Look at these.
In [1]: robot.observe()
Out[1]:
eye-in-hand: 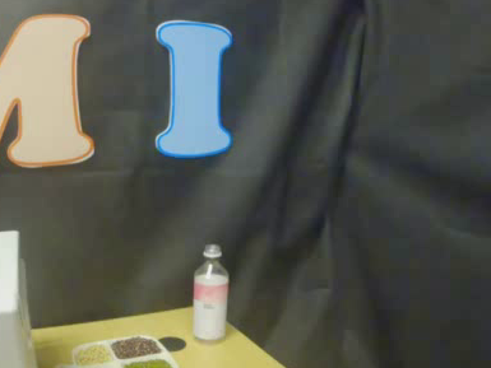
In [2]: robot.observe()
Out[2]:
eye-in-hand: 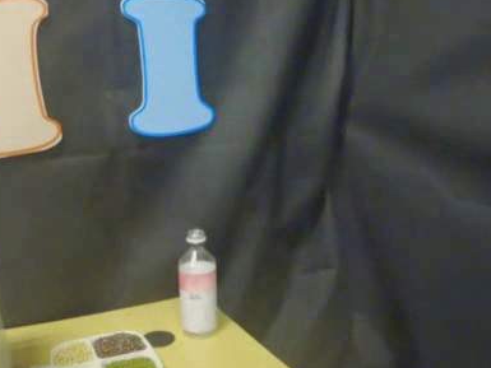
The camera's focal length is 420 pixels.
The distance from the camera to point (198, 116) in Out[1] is thirty-one inches.
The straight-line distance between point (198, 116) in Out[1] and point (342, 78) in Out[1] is sixteen inches.
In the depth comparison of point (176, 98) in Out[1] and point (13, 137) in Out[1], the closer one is point (13, 137) in Out[1].
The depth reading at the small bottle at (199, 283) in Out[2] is twenty-five inches.
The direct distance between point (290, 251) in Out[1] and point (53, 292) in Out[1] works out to twenty-two inches.
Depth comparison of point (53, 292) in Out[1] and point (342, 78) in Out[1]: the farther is point (342, 78) in Out[1].
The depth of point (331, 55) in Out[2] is thirty-four inches.
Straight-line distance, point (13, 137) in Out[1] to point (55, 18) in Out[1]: ten inches.
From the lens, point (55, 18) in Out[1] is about twenty-four inches away.
